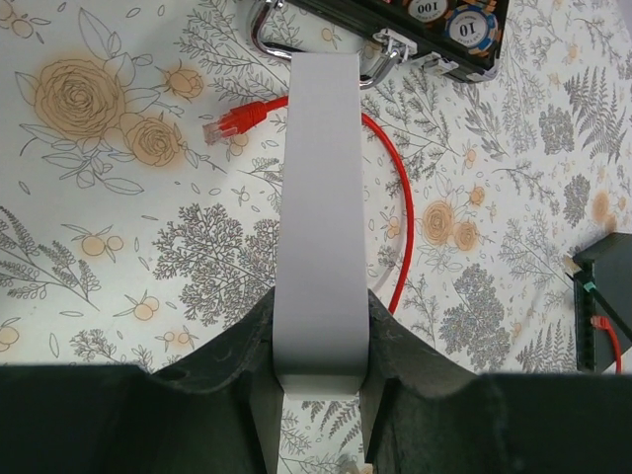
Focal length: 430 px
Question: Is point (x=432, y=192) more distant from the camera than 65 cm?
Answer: no

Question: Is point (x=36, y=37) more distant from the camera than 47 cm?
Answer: no

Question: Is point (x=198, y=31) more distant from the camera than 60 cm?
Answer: no

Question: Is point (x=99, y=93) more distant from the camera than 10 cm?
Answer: yes

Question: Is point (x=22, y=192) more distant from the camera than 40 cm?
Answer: no

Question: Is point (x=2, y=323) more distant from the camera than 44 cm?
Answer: no

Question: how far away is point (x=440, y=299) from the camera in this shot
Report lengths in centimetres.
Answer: 38 cm

